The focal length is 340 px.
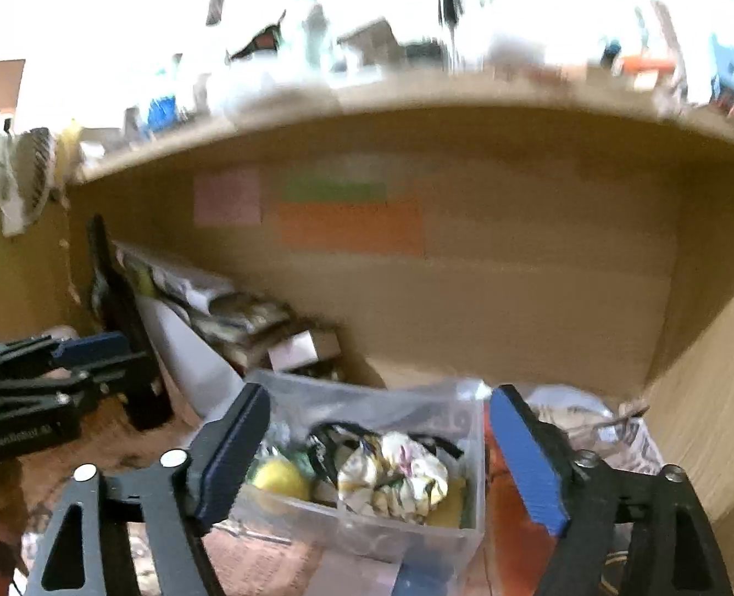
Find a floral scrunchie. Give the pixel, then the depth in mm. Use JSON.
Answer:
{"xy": [393, 476], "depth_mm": 231}

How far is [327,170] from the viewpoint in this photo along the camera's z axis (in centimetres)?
40.6

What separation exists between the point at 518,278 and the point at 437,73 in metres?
0.274

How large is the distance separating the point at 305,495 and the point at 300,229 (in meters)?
0.329

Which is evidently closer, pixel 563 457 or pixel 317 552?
pixel 563 457

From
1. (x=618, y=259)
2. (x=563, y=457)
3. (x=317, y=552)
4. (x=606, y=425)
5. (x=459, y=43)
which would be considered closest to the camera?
(x=563, y=457)

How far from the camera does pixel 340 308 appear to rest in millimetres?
462

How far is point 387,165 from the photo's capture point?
0.377 meters

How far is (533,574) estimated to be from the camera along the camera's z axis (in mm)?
182

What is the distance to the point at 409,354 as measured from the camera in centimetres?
44.3

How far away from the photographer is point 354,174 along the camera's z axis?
0.396m

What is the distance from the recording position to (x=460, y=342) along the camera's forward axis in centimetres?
41.2

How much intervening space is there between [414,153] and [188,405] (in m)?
0.388

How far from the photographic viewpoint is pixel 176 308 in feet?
1.287

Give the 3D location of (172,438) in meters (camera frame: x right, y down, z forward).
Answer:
(-0.246, 0.175, 0.349)

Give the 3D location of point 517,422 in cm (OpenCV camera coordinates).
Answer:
(4.4, 3.7, 8.8)

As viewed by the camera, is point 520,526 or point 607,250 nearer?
point 520,526

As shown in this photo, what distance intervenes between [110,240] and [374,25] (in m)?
0.496
